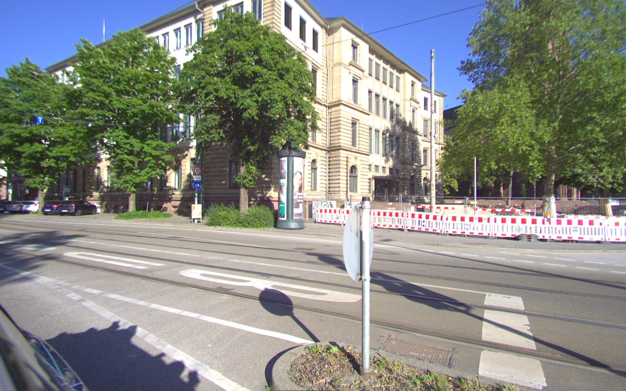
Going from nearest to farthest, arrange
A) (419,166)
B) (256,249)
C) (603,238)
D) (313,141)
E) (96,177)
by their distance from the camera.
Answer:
(256,249)
(603,238)
(313,141)
(96,177)
(419,166)

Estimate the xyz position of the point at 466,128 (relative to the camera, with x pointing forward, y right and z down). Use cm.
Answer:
(3085, 1496, -609)

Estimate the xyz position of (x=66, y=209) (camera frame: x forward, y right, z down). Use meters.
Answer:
(31.32, -23.31, 1.47)

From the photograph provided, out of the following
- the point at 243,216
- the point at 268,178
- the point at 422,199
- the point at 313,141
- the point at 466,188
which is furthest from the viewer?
the point at 466,188

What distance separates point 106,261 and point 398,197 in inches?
1555

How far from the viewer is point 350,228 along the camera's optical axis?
19.8 metres

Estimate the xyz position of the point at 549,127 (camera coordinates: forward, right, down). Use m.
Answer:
(24.06, 17.87, -4.77)

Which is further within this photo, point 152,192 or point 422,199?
point 422,199

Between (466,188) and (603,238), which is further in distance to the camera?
(466,188)

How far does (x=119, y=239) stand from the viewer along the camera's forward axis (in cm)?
1272

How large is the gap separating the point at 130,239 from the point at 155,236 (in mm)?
1481

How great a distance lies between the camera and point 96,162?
3908cm

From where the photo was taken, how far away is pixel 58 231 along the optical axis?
1669cm

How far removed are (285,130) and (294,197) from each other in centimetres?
457

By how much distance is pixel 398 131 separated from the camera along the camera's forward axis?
4378 centimetres

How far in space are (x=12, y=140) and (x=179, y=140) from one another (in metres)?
15.6

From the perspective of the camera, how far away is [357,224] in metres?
20.5

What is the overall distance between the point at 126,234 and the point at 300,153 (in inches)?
374

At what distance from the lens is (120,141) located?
2408 centimetres

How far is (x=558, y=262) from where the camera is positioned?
8832 mm

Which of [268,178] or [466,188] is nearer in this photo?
[268,178]

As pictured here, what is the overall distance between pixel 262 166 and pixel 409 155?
29.8 meters

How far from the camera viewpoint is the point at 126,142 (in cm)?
2415
